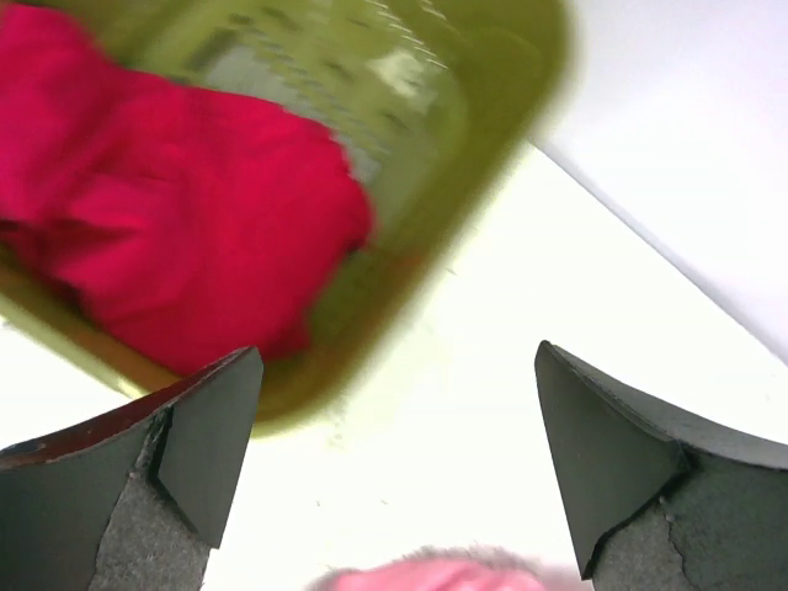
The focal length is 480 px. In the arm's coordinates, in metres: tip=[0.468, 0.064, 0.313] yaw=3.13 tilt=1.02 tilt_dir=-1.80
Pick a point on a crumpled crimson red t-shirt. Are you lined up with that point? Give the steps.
Crumpled crimson red t-shirt: at (160, 234)
Where the gripper would land if lowered straight down: (292, 352)
Gap right in the picture: about -0.092 m
Gap up in the picture: about 0.077 m
Picture right, in the arm's axes = (cos(yaw), sin(yaw)) = (cos(3.13), sin(3.13)) = (-1.000, 0.012)
Picture up, in the arm's axes = (-sin(yaw), cos(yaw)) = (-0.012, -1.000)
Move = gap right * picture right + gap up * picture up = -0.092 * (-1.000, 0.012) + 0.077 * (-0.012, -1.000) = (0.091, -0.078) m
Goal = tip + move = (0.468, 0.064) + (0.091, -0.078) = (0.559, -0.014) m
Length of the move = sqrt(0.091^2 + (-0.078)^2) = 0.120 m
Lined up (within 0.02 m)? 0.120 >= 0.02, so no
